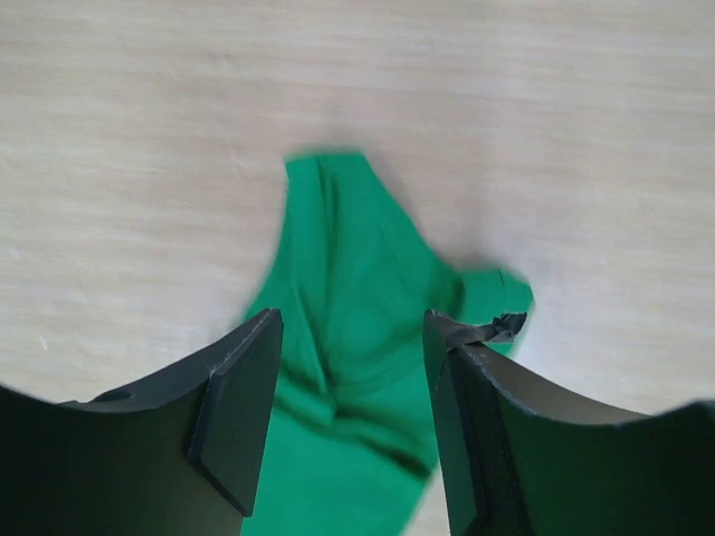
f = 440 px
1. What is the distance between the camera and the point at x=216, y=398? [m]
Approximately 0.084 m.
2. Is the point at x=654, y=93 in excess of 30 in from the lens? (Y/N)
N.
